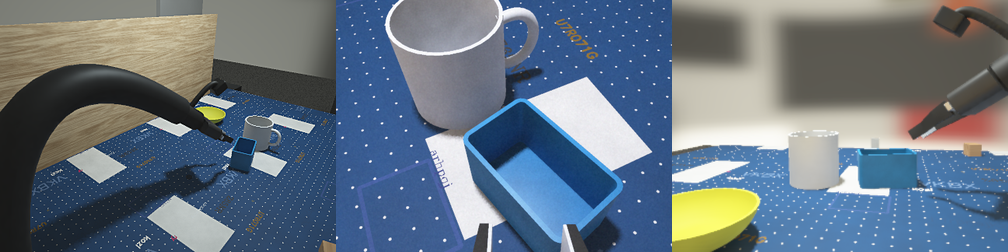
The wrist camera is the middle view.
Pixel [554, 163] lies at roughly 253 millimeters from the camera.
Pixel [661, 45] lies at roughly 353 millimeters from the camera.
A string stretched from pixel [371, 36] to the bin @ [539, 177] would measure 264 millimeters.
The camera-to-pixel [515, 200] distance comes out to 195 millimeters.
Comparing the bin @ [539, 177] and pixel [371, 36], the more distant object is pixel [371, 36].
